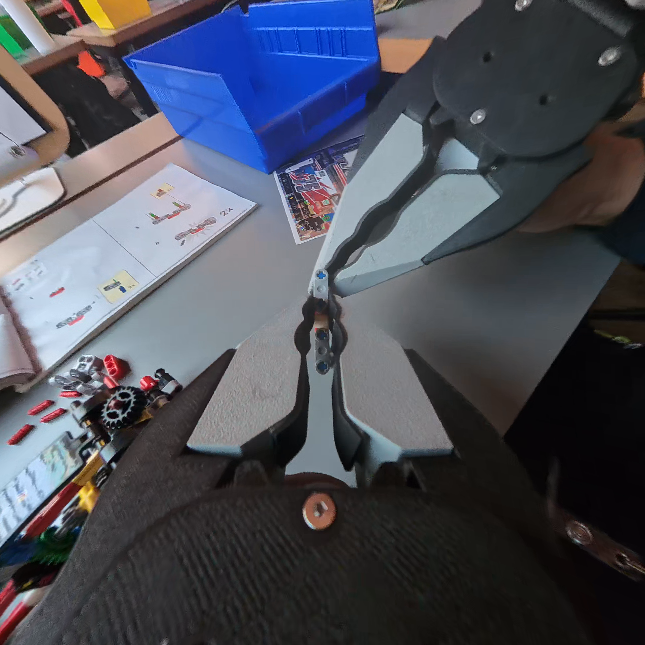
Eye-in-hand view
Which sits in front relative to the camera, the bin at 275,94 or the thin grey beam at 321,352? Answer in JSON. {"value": "thin grey beam"}
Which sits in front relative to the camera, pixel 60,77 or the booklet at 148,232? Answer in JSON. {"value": "booklet at 148,232"}
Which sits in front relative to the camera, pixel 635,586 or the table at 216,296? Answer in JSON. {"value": "pixel 635,586"}
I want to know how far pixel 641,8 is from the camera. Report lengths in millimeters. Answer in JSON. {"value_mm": 88}
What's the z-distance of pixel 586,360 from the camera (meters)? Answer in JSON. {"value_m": 0.25}
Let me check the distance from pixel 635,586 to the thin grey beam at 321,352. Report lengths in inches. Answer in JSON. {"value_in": 7}
